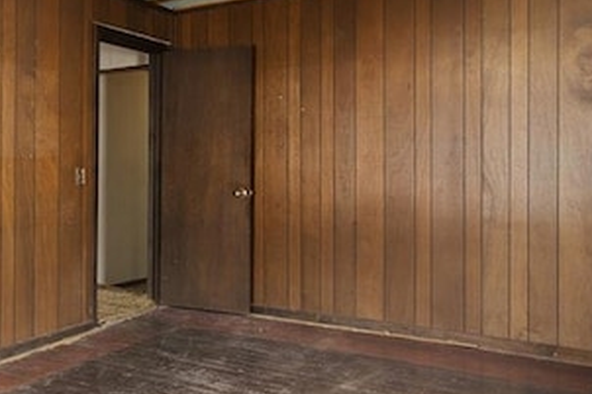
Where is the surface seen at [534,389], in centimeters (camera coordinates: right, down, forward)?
(132, 108, 358)

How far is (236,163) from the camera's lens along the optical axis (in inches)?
196

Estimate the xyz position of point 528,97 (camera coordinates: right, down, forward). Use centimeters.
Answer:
(153, -68, 415)

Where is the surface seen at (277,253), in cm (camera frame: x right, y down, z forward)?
(-18, 48, 501)

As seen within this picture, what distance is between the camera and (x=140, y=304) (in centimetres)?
530

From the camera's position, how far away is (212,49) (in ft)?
16.4

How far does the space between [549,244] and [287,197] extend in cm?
195

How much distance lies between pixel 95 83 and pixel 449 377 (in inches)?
127

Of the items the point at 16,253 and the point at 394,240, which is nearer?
the point at 16,253

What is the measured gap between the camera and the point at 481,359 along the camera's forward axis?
407 cm

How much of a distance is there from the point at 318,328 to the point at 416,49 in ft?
7.40

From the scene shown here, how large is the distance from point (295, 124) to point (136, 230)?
2534mm

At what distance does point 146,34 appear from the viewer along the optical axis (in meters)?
4.95

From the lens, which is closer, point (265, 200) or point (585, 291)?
point (585, 291)

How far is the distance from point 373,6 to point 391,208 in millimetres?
1550

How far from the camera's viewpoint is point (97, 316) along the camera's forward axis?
456cm

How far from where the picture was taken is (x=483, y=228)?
432 centimetres

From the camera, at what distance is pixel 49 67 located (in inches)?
157

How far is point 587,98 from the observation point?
4.01m

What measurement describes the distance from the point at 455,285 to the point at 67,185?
2.92 m
